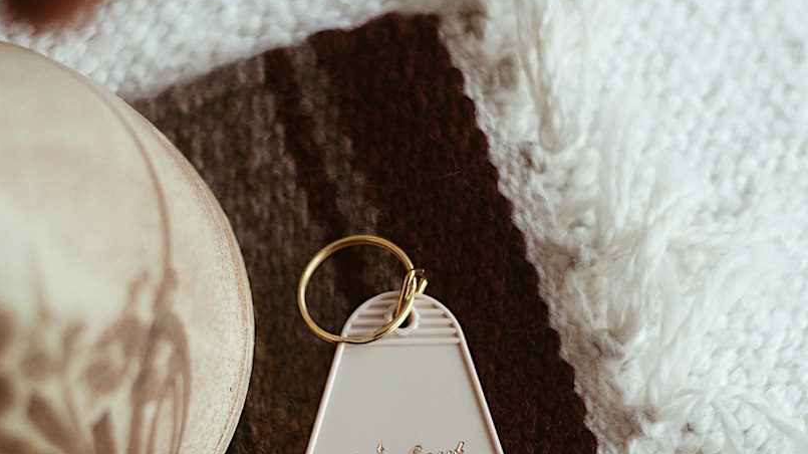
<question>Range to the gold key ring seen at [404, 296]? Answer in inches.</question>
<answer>14.6</answer>
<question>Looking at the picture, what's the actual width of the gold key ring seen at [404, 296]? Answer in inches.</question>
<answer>1.1</answer>
